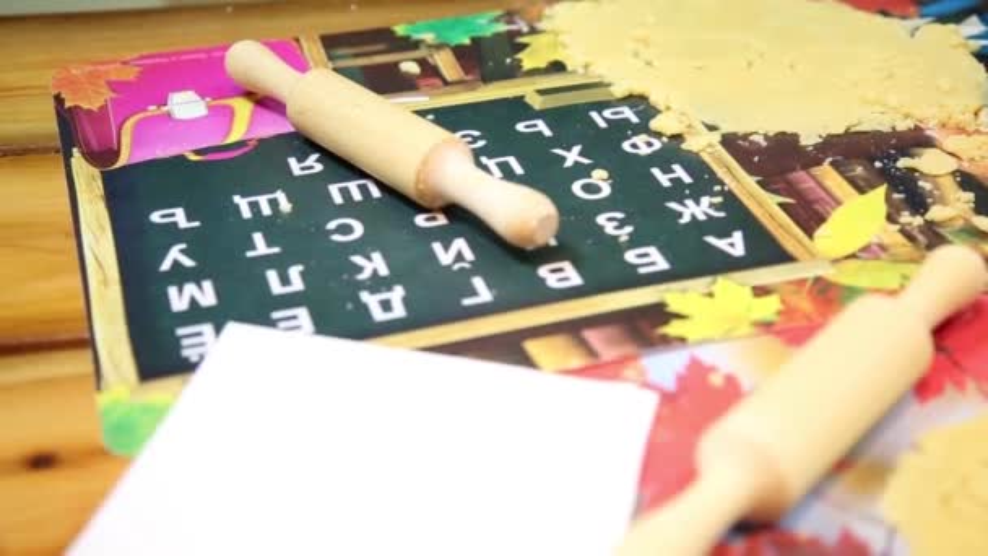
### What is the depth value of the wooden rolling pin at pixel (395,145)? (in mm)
It's roughly 786 mm from the lens.

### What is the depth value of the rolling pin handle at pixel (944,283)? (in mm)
It's roughly 703 mm from the lens.

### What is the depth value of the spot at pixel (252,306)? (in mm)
It's roughly 734 mm from the lens.

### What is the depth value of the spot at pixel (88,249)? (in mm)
It's roughly 768 mm from the lens.

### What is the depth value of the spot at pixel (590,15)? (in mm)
It's roughly 966 mm from the lens.

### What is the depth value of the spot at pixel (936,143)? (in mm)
It's roughly 846 mm from the lens.

